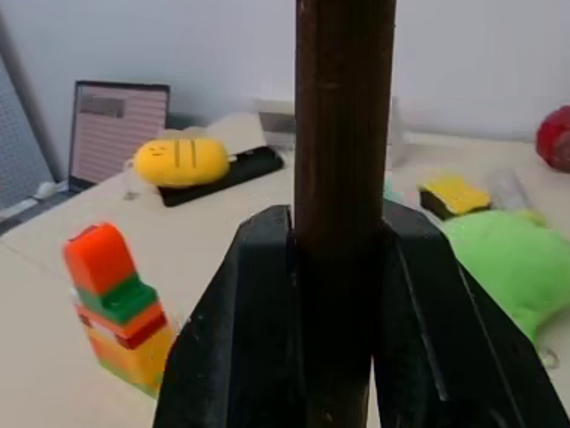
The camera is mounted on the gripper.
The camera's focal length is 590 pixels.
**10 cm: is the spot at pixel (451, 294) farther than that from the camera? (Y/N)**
N

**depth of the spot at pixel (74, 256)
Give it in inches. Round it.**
14 in

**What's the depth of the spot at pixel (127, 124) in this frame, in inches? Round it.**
41 in

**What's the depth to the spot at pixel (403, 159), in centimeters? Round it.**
64 cm

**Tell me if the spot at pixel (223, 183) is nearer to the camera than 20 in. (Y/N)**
N

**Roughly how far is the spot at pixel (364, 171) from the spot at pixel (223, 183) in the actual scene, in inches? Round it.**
24 in

